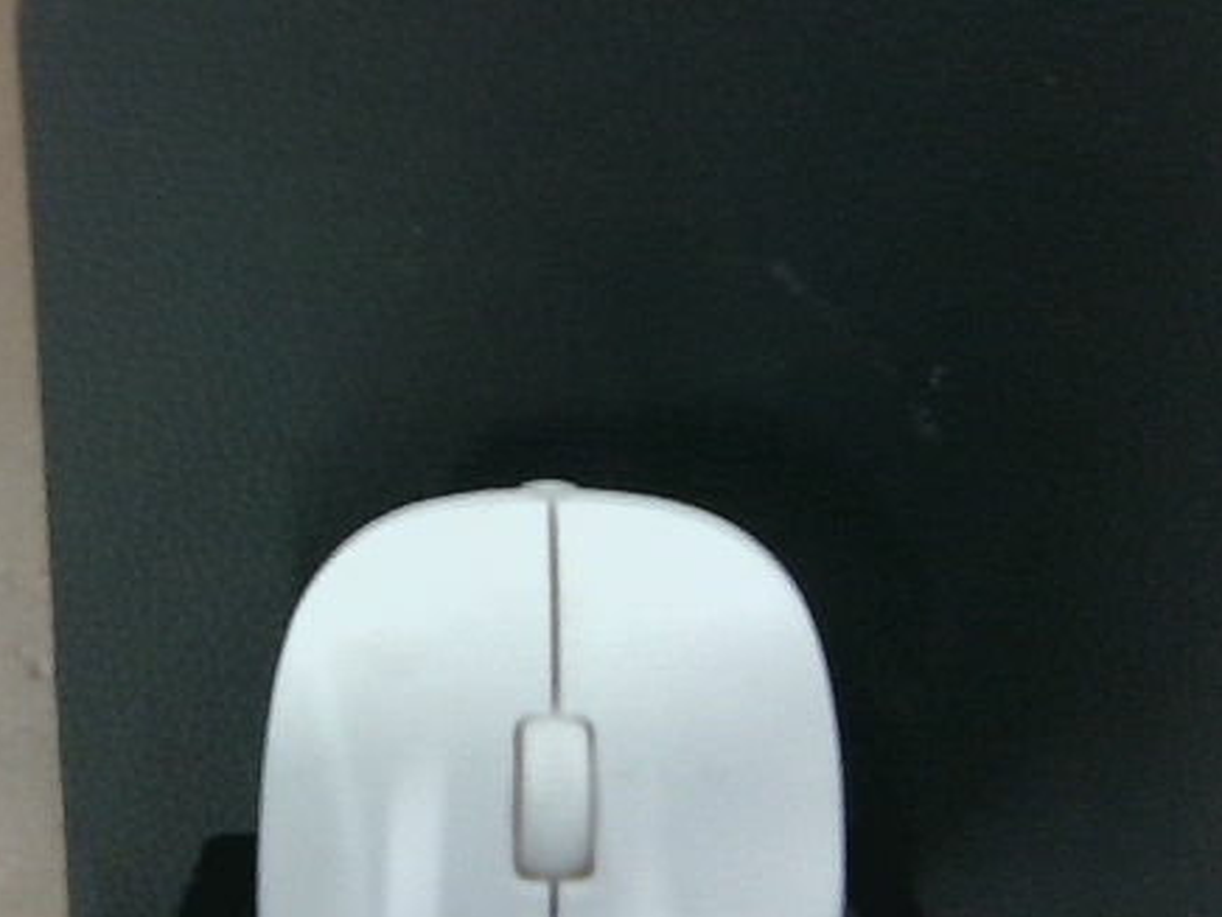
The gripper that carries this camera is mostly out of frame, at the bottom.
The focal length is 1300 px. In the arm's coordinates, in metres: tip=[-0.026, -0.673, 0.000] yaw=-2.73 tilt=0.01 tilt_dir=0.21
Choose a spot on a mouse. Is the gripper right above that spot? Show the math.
Mouse: pixel (553, 789)
Spot straight below the gripper: (527, 892)
Offset right in the image ≈ 0.001 m
Offset up in the image ≈ 0.025 m
Image right, in the arm's axes = (cos(yaw), sin(yaw)) = (cos(-2.73), sin(-2.73)) = (-0.916, -0.400)
Image up, in the arm's axes = (-sin(yaw), cos(yaw)) = (0.400, -0.916)
Move = offset right × image right + offset up × image up = 0.001 × (-0.916, -0.400) + 0.025 × (0.400, -0.916) = (0.009, -0.023) m
Goal = tip + move = (-0.026, -0.673) + (0.009, -0.023) = (-0.017, -0.696) m
Length of the move = √(0.009² + (-0.023)²) = 0.025 m
Lined up (within 0.02 m)? 0.025 ≥ 0.02, so no
